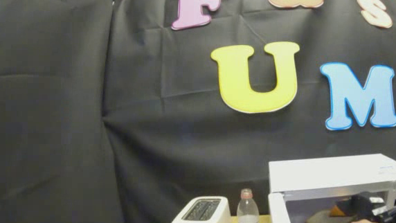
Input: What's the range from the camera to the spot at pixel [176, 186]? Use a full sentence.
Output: Measured from the camera, the spot at pixel [176, 186] is 87.7cm away.
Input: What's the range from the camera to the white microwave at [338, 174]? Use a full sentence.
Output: Measured from the camera, the white microwave at [338, 174] is 47.9cm away.
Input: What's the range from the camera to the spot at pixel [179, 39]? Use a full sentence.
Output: Measured from the camera, the spot at pixel [179, 39] is 95.2cm away.
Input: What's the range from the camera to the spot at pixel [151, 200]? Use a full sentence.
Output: Measured from the camera, the spot at pixel [151, 200] is 90.7cm away.
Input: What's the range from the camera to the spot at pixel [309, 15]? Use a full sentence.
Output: Measured from the camera, the spot at pixel [309, 15] is 83.0cm away.
